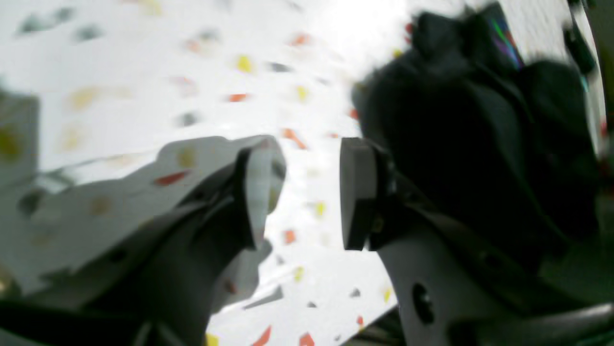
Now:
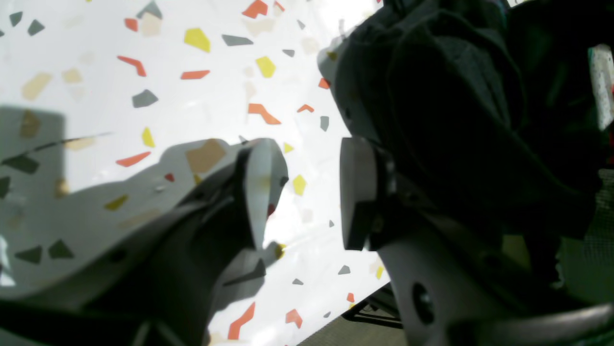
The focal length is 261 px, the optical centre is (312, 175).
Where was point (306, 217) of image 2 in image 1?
[325, 242]
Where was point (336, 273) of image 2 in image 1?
[348, 296]
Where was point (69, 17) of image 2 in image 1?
[127, 33]
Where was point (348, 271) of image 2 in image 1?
[359, 294]
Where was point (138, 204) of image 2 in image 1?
hidden
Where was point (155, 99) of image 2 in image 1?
[197, 118]
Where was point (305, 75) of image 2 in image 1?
[337, 104]
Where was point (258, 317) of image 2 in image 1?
[274, 340]
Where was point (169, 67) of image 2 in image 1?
[215, 89]
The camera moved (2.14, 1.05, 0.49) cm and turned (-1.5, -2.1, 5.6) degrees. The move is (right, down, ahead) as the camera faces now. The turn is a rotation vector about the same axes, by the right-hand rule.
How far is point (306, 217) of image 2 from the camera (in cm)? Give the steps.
In image 1: (325, 242)
Lens distortion: small
Corrected for the turn = (325, 242) rotated by (1.5, 2.1, -5.6) degrees = (341, 233)
Disparity in x = 341 - 306 = 35 px
Pixels from centre = 341 - 312 = 29 px
Depth = (focal length * move right - pixels from centre * move ahead) / disparity = (261 * 2.14 - 29 * 0.49) / 35 = (558.54 - 14.21) / 35 = 544.33 / 35 = 15.6 cm
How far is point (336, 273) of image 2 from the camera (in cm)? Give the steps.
In image 1: (348, 296)
Lens distortion: small
Corrected for the turn = (348, 296) rotated by (1.5, 2.1, -5.6) degrees = (369, 284)
Disparity in x = 369 - 336 = 33 px
Pixels from centre = 369 - 312 = 57 px
Depth = (focal length * move right - pixels from centre * move ahead) / disparity = (261 * 2.14 - 57 * 0.49) / 33 = (558.54 - 27.93) / 33 = 530.61 / 33 = 16.1 cm
